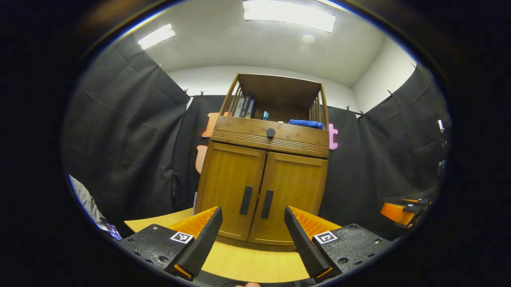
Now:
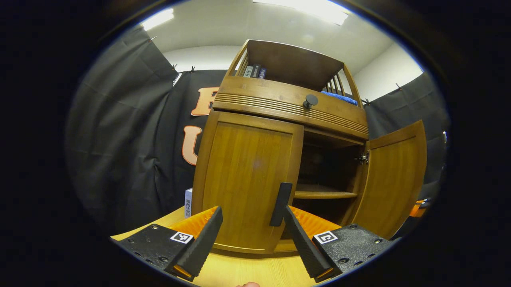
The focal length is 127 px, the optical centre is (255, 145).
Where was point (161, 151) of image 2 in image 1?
[178, 165]
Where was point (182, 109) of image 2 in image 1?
[195, 130]
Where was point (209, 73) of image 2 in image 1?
[216, 98]
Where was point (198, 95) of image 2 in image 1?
[207, 119]
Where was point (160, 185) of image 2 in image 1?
[175, 192]
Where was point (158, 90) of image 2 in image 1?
[173, 114]
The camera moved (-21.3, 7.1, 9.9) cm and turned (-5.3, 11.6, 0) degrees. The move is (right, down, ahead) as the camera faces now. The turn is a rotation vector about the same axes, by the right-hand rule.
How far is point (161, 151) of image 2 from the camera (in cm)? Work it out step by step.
Match in image 1: (178, 165)
Lens distortion: too large to triangulate
Estimated depth: about 78.2 cm
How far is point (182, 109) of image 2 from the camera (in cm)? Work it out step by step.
Match in image 1: (195, 130)
Lens distortion: too large to triangulate
Estimated depth: about 97.7 cm
